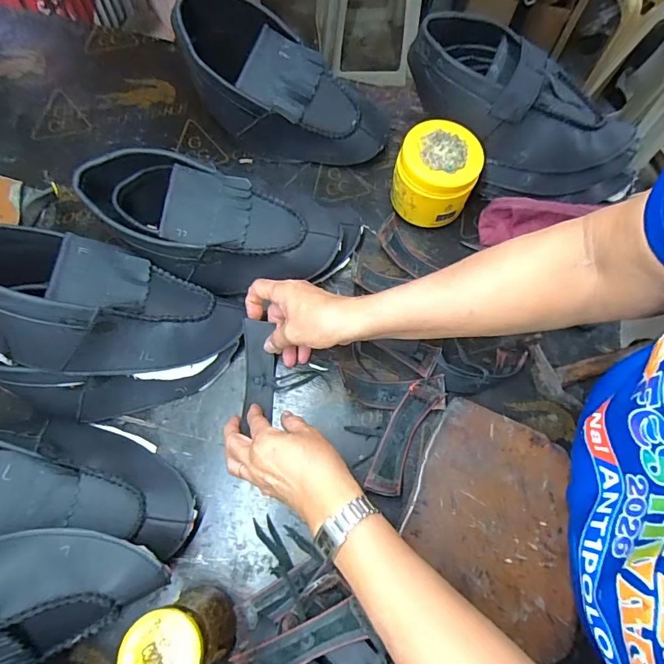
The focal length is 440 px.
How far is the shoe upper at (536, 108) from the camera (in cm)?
53.9
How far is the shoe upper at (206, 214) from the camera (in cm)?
49.1
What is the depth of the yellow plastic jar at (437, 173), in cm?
53.8
